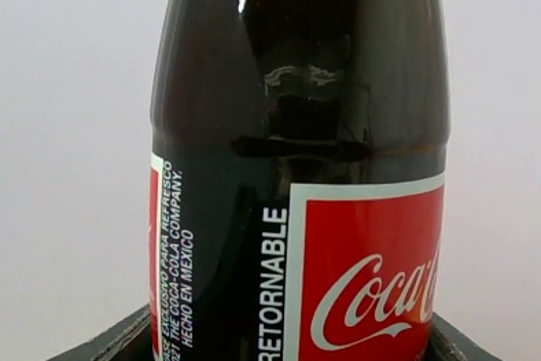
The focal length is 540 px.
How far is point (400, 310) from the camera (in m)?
0.10
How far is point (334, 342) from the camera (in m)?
0.09
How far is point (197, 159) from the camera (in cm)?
8.7
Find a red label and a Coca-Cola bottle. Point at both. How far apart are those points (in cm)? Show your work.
Red label: pixel (364, 242), depth ~ 8.9 cm
Coca-Cola bottle: pixel (300, 95), depth ~ 8.1 cm
Gap in the image plane ~ 2.4 cm
Depth gap = 8.9 - 8.1 = 0.8 cm
Straight-line distance = sqrt(gap in the image plane**2 + depth gap**2) = sqrt(2.4**2 + 0.8**2) = 2.5 cm
